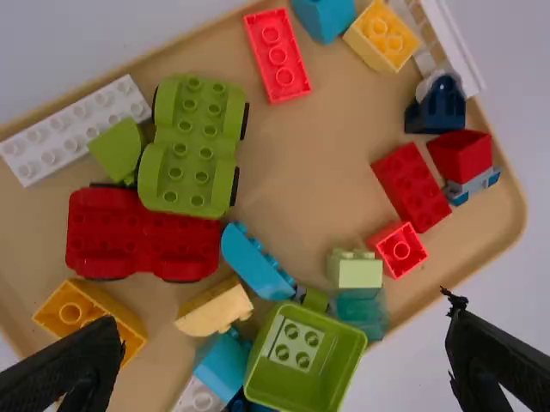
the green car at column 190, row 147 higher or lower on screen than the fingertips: Higher.
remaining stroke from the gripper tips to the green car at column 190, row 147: 14 cm.
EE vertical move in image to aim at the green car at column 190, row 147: Up.
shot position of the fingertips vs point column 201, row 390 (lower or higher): Higher.
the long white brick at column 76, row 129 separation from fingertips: 21 cm.
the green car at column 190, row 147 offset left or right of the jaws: Left 6 cm.
